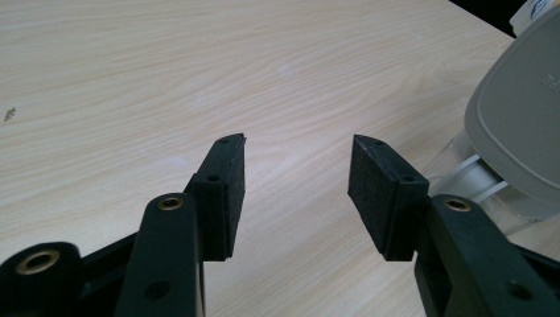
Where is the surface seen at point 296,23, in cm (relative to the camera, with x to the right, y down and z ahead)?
(2.3, -19.2, 40.4)

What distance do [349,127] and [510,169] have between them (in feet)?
0.525

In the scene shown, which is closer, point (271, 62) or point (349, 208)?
point (349, 208)

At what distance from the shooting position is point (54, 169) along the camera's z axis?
0.711ft

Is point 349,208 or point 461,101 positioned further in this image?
point 461,101

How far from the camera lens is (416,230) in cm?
8.2

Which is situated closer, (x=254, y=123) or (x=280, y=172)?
(x=280, y=172)

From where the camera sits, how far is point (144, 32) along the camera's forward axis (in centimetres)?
33.6

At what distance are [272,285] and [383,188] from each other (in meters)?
0.136

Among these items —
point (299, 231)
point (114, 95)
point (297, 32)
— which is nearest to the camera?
point (299, 231)

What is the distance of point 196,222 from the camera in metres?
0.069

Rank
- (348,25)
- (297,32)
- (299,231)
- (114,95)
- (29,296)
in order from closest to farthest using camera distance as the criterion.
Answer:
(29,296) → (299,231) → (114,95) → (297,32) → (348,25)

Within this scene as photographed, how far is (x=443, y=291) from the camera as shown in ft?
0.224

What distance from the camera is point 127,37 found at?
1.067ft

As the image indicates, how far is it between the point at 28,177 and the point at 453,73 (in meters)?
0.480

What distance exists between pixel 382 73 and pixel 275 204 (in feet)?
0.784

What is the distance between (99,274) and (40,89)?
280mm

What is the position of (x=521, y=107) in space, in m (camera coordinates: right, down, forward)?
(0.115, -0.024, 0.135)

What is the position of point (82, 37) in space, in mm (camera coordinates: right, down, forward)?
(-218, -133, 313)

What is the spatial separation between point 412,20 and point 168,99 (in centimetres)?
41.7

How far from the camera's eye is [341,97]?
0.322m

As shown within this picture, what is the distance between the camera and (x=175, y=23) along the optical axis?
357 millimetres

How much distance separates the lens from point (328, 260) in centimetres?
20.8
